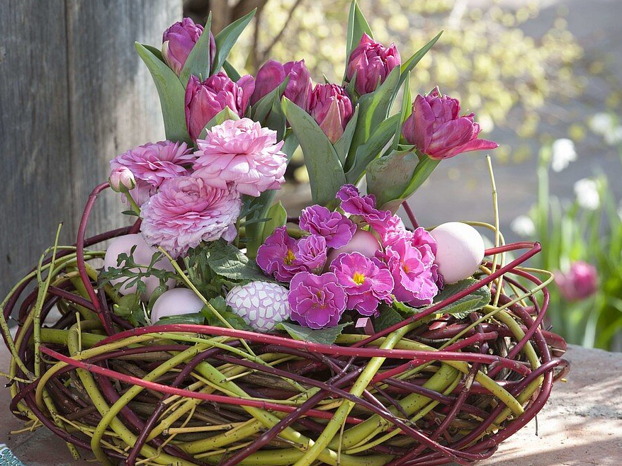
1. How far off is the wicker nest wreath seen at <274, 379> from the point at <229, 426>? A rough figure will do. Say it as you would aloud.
four centimetres
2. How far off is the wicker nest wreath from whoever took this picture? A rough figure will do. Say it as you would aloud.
eighty-two centimetres
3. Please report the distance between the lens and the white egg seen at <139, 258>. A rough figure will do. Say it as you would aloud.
ninety-two centimetres
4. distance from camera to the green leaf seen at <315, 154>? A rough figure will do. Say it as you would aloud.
eighty-nine centimetres
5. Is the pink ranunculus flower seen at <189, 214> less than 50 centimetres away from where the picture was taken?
no
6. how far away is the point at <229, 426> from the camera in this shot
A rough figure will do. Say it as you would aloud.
eighty-one centimetres
